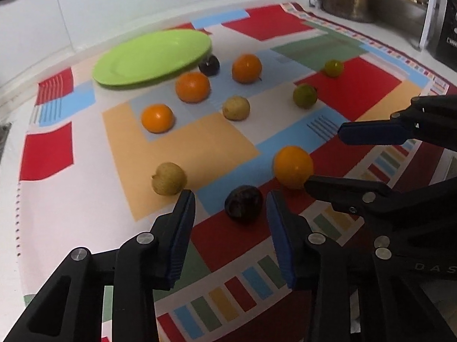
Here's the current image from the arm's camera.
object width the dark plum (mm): 27
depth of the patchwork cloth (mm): 220
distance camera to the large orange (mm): 166
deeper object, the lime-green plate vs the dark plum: lime-green plate
